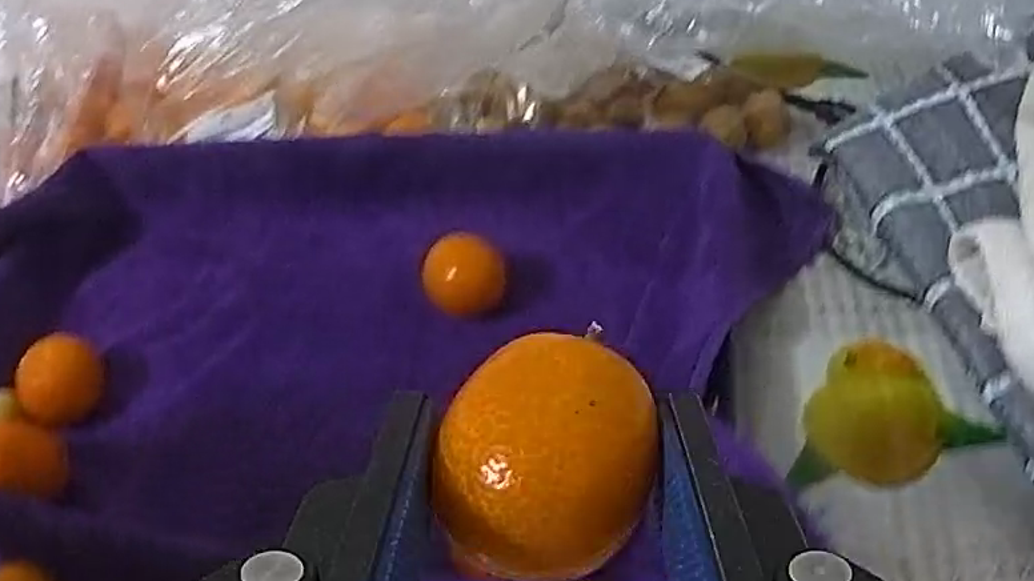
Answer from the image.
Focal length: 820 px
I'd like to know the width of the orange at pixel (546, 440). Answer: Around 2.9 cm.
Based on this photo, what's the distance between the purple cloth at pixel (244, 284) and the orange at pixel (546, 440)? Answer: Around 28.3 cm.
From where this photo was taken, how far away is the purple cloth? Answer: Around 35.0 cm.
